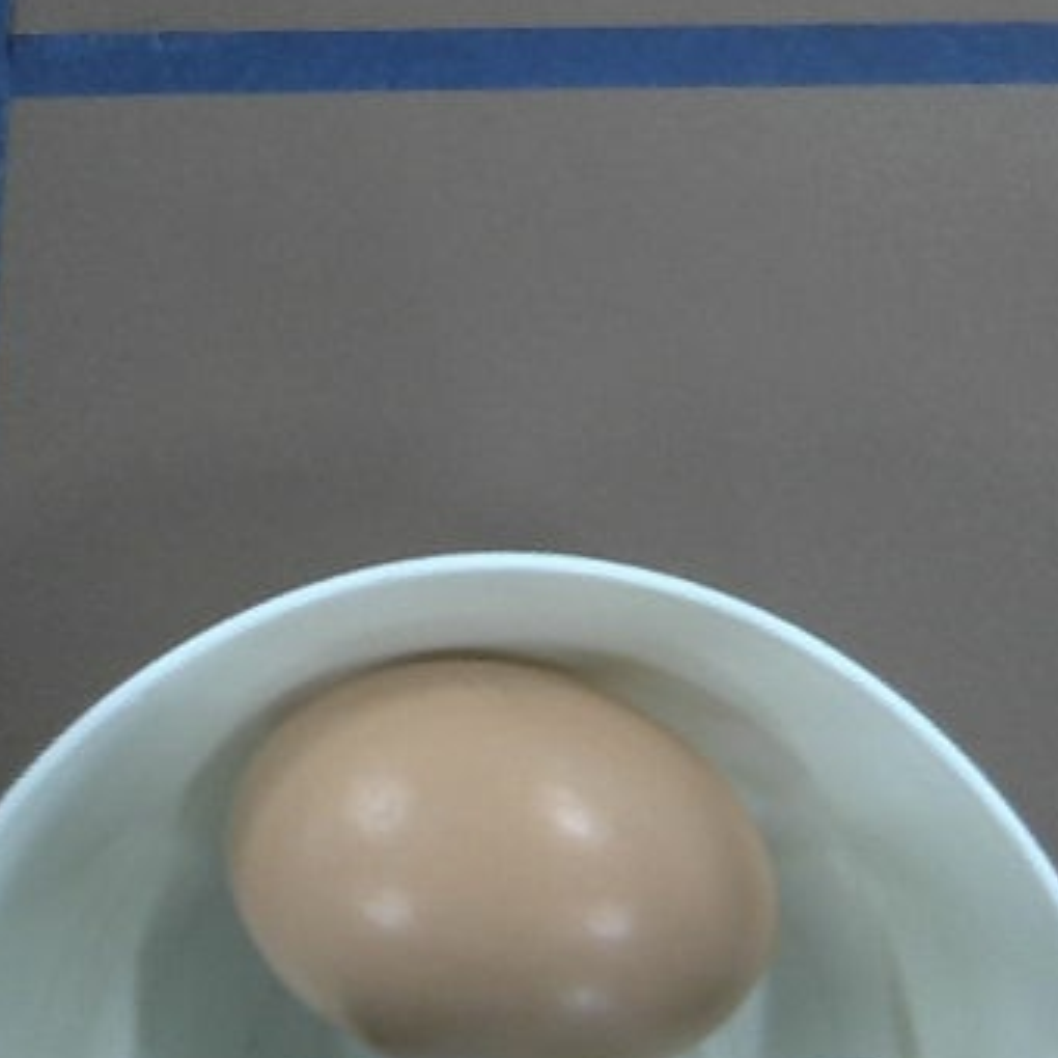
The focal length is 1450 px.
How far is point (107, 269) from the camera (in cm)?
20.4
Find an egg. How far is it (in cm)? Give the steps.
Position in the image: (514, 885)
Opposite edges: (259, 750), (735, 1001)
Apparent size = sqrt((735 - 259)^2 + (1001 - 750)^2) = 538 px
Real size: about 5.6 cm
Distance from the camera = focal length * real size / apparent size = 1450 * 5.6 / 538 = 15.1 cm
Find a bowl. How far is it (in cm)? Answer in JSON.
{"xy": [85, 966], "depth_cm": 16.0}
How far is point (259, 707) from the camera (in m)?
0.160
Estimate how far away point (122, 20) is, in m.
0.214
